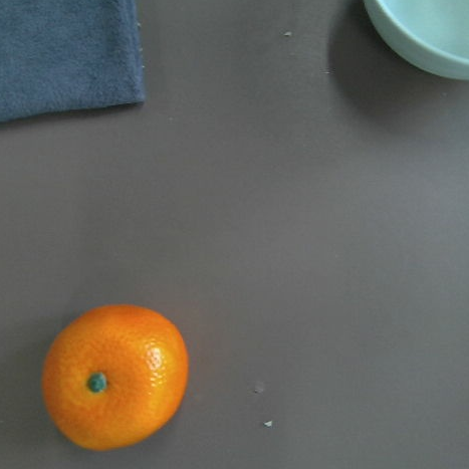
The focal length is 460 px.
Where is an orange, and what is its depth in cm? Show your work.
Pixel: (116, 368)
Edge pixels: (42, 378), (187, 378)
Span in the image = 187 - 42 = 145 px
Actual span ≈ 7.1 cm
Distance = focal length * actual span / span in the image = 460 * 7.1 / 145 = 22.5 cm
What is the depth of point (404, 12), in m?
0.292
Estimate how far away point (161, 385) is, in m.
0.226
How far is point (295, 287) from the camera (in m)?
0.276
